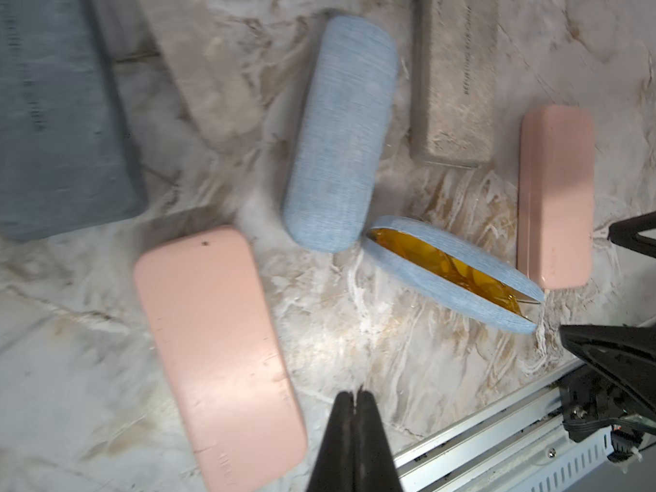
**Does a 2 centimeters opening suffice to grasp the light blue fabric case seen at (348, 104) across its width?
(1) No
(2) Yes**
(1)

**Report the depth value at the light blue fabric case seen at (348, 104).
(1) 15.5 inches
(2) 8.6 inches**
(2)

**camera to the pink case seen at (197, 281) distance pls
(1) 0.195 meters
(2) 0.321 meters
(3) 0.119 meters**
(1)

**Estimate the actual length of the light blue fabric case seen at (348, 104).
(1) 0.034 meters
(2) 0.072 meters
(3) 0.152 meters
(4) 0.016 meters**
(3)

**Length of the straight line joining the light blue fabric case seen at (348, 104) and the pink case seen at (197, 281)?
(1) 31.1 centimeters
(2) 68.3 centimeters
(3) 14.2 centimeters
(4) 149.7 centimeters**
(3)

